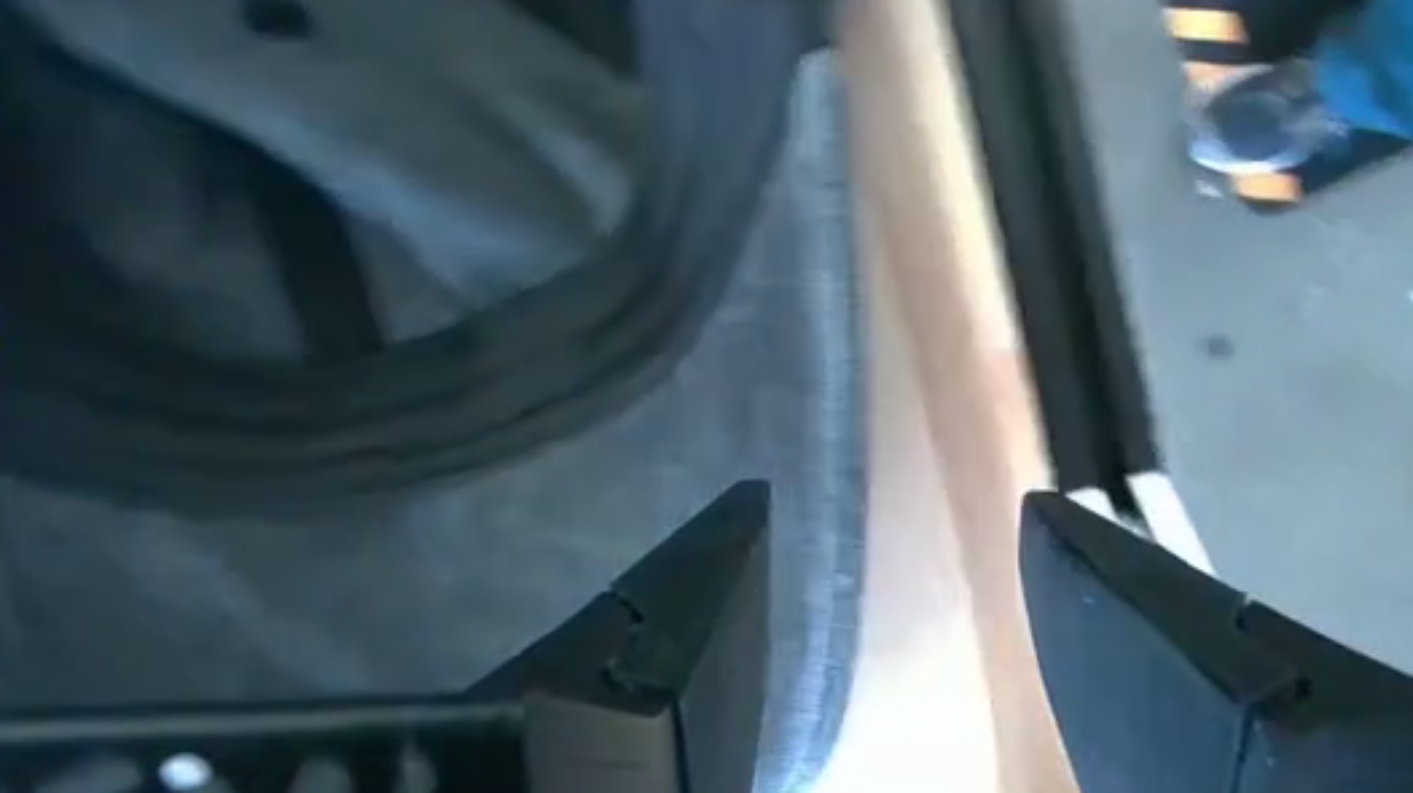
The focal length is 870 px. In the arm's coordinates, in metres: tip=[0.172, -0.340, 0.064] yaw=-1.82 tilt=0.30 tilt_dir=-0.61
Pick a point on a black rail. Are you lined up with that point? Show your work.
Black rail: at (1024, 178)
Going straight down, the gripper lands at: (839, 440)
Gap right in the image: about 0.038 m
Gap up in the image: about 0.055 m
Image right, in the arm's axes = (cos(yaw), sin(yaw)) = (cos(-1.82), sin(-1.82)) = (-0.247, -0.969)
Image up, in the arm's axes = (-sin(yaw), cos(yaw)) = (0.969, -0.247)
Move = gap right * image right + gap up * image up = 0.038 * (-0.247, -0.969) + 0.055 * (0.969, -0.247) = (0.044, -0.050) m
Target = tip + move = (0.172, -0.340) + (0.044, -0.050) = (0.216, -0.390) m
Length of the move = sqrt(0.044^2 + (-0.050)^2) = 0.067 m
Lined up (within 0.02 m)? 0.067 >= 0.02, so no
